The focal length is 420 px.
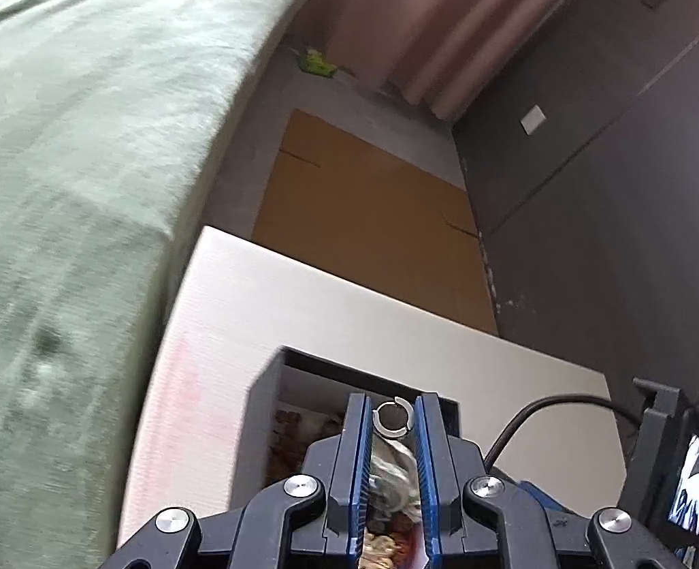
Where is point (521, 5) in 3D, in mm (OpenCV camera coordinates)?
(583, -1011, 1163)

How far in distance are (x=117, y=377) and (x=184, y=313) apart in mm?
55

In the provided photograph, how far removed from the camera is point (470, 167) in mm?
1482

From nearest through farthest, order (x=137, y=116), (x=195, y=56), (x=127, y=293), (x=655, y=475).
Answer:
1. (x=655, y=475)
2. (x=127, y=293)
3. (x=137, y=116)
4. (x=195, y=56)

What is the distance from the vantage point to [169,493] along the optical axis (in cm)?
17.3

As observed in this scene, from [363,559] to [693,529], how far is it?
0.17 m

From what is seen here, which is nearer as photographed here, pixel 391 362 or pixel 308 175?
pixel 391 362

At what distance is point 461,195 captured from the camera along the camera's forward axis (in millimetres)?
1416

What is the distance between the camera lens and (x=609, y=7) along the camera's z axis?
95.5 centimetres

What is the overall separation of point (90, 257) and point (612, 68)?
1298 mm

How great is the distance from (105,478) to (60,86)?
1.043 ft

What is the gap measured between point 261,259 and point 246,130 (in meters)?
0.91

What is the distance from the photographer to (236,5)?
0.52 meters

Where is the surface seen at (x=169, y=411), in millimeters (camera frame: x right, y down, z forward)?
(-95, 65, 197)

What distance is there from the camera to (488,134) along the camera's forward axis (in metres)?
1.43

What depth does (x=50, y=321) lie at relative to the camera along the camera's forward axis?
186 millimetres

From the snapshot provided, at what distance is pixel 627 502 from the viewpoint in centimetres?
13.2

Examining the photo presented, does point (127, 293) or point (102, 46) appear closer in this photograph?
point (127, 293)

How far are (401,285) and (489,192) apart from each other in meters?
0.56

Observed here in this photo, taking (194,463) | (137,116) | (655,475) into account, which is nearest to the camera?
(655,475)

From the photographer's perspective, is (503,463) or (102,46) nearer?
(503,463)

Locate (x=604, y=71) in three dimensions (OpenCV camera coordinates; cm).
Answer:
(73.0, -64.1, 94.9)

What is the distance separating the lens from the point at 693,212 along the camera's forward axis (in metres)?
0.63
